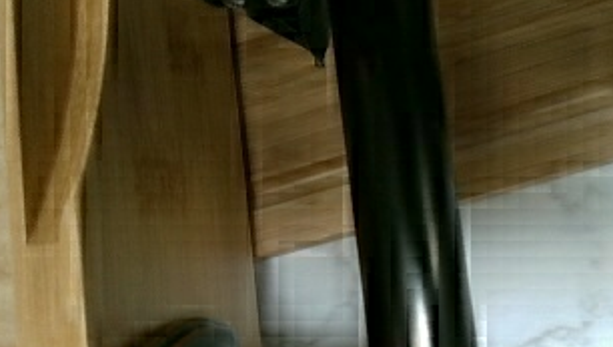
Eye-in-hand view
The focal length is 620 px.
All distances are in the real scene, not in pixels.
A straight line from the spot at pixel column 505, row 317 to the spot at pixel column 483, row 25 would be 96 mm long.
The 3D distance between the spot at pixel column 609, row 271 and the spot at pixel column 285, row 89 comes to 121 mm.
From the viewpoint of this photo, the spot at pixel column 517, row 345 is 194 mm away.
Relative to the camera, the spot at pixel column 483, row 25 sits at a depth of 199 mm.
